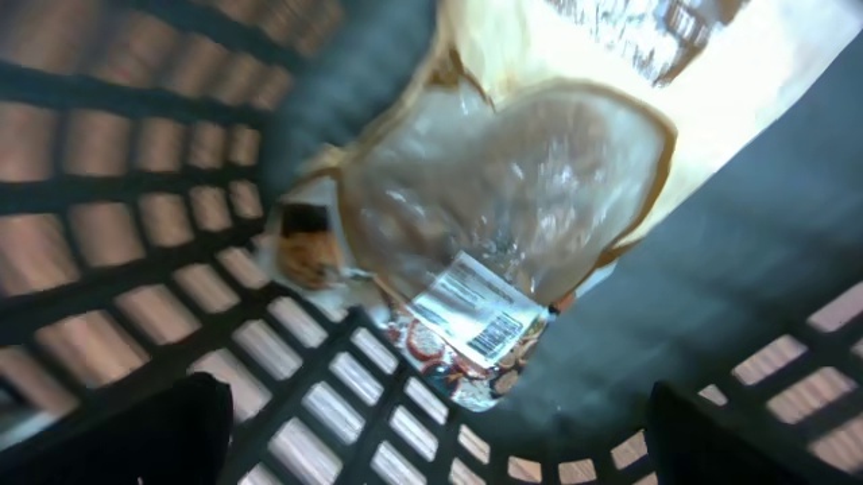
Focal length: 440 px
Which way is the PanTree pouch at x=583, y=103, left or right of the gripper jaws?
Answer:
right
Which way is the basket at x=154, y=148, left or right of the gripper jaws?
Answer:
left
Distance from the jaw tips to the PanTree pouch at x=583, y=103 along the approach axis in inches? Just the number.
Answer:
5.0
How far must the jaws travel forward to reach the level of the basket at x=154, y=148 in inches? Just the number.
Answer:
3.3
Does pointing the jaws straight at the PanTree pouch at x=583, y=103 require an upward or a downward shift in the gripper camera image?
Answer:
up
